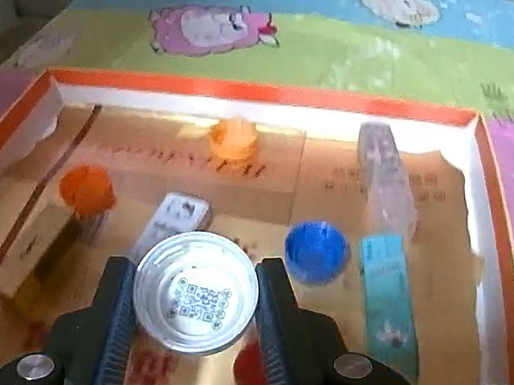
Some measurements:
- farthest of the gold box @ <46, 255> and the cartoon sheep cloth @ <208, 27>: cartoon sheep cloth
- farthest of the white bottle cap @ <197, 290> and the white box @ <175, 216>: white box
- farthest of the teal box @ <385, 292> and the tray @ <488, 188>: tray
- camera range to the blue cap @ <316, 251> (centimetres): 22.8
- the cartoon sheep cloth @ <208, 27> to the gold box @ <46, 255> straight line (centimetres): 28.2
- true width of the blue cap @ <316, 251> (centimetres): 3.2
